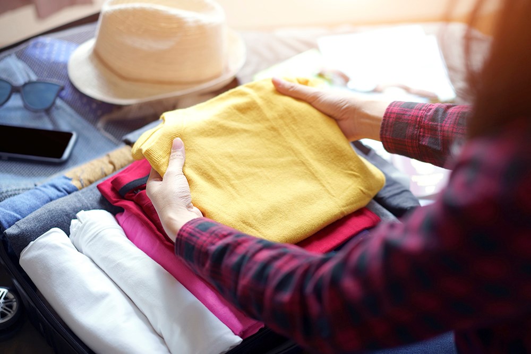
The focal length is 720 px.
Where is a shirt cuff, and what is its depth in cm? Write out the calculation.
Pixel: (199, 239)
Opposite edges: (176, 254), (221, 224)
Size in the image = √((221 − 176)² + (254 − 224)²) = 54 px
Real size ≈ 6.4 cm
Distance from the camera = focal length × real size / size in the image = 720 × 6.4 / 54 = 85.3 cm
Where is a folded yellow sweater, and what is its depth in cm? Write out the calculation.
Pixel: (264, 162)
Opposite edges: (145, 132), (374, 193)
Size in the image = √((374 − 145)² + (193 − 132)²) = 237 px
Real size ≈ 32.7 cm
Distance from the camera = focal length × real size / size in the image = 720 × 32.7 / 237 = 99.3 cm
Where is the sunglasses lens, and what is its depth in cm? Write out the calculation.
Pixel: (40, 94)
Opposite edges: (23, 97), (60, 90)
Size in the image = √((60 − 23)² + (97 − 90)²) = 38 px
Real size ≈ 6.3 cm
Distance from the camera = focal length × real size / size in the image = 720 × 6.3 / 38 = 119.4 cm
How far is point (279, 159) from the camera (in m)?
1.010
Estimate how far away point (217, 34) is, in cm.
122.2
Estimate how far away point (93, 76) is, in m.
1.243
